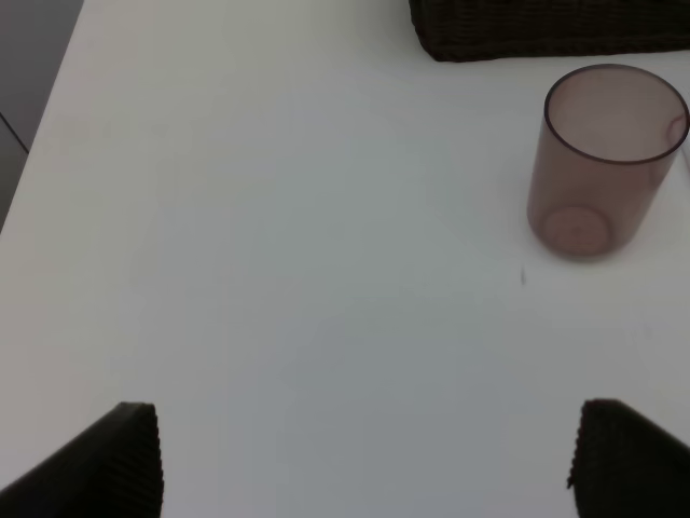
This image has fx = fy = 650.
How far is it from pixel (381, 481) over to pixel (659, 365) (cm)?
About 16.1 centimeters.
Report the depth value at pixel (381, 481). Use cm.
Roughly 33.3 centimeters from the viewpoint.
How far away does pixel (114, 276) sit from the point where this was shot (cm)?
Maybe 41.1 centimeters.
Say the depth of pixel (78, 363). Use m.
About 0.381 meters from the camera.
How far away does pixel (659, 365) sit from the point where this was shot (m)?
Looks like 0.355 meters.
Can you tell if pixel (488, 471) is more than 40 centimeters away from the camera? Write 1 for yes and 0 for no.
0
